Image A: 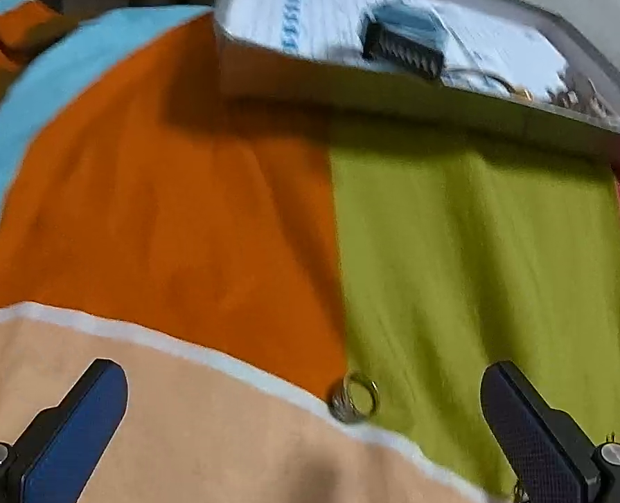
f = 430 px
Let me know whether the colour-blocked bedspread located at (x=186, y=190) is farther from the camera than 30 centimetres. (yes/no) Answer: No
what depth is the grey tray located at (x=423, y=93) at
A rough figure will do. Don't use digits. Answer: Twenty-one centimetres
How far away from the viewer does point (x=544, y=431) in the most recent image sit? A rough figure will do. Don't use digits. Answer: Seven centimetres
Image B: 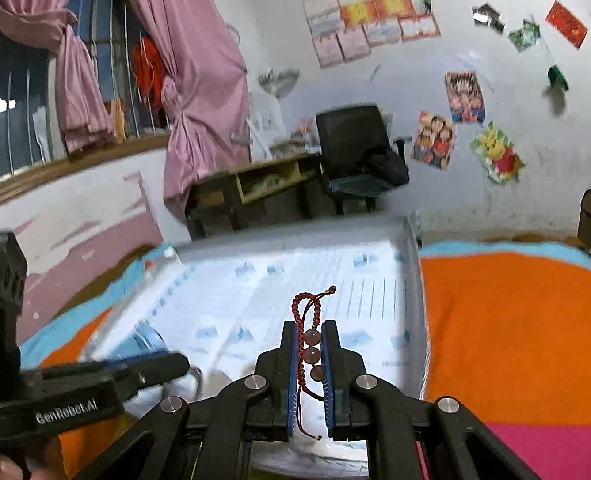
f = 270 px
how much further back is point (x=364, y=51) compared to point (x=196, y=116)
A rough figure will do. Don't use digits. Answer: Twenty-five centimetres
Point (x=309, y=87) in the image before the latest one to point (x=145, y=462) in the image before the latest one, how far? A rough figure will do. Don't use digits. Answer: Eighteen centimetres
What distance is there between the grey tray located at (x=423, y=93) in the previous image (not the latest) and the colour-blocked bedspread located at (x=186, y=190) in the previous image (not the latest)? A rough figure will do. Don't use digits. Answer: Thirteen centimetres
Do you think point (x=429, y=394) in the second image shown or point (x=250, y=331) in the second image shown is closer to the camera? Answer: Point (x=429, y=394) in the second image shown
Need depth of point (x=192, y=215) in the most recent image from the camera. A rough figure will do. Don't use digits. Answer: One hundred twenty-two centimetres
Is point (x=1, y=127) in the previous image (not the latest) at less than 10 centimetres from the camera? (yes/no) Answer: No
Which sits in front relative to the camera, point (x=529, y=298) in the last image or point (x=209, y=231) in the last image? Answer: Point (x=529, y=298) in the last image
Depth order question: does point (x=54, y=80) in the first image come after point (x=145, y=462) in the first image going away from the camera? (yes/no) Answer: Yes
